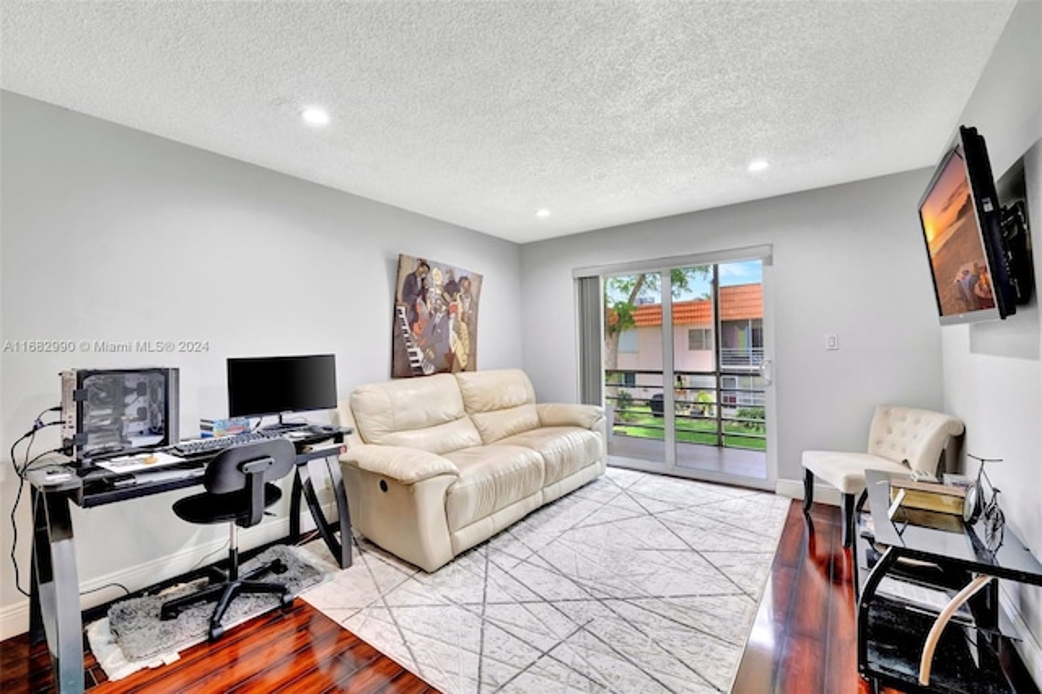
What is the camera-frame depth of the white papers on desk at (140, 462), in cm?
200.0
